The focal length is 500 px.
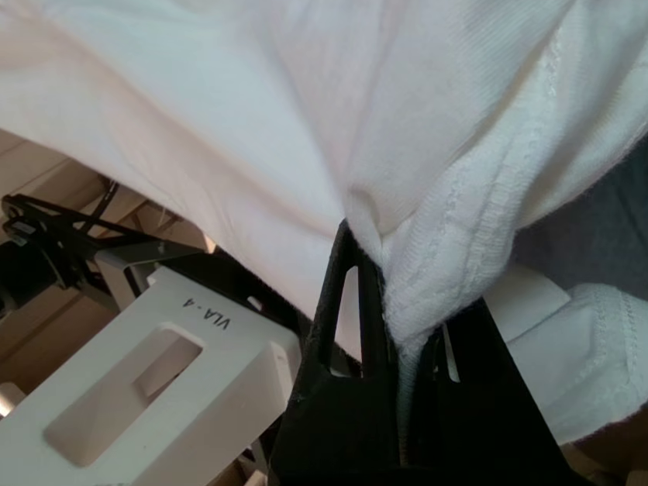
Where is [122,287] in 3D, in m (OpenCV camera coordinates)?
(-0.242, 0.054, 0.617)

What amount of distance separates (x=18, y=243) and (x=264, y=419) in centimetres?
41.2

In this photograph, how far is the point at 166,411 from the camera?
1.549 feet

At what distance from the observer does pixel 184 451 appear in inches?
18.19

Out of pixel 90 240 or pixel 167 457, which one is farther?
pixel 90 240

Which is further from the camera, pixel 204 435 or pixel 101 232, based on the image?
pixel 101 232

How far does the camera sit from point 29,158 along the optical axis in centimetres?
170.1

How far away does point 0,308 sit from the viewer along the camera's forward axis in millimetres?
657

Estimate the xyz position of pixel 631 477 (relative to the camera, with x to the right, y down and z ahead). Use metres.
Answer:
(0.619, 0.474, 0.983)

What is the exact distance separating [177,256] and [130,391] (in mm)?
155

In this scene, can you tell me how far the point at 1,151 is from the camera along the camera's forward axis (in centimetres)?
164.3

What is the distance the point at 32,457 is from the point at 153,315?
0.16 meters

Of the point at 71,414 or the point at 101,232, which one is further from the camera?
the point at 101,232

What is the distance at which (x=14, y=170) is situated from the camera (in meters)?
1.69

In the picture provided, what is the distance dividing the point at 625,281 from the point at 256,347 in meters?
0.36

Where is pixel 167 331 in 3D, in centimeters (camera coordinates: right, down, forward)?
(-16.4, 9.2, 53.7)

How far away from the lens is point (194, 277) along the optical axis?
0.57 metres

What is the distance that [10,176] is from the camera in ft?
5.53

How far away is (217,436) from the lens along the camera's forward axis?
19.25 inches

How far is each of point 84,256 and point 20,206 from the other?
0.12 metres

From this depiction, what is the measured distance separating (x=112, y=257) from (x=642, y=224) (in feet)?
1.85
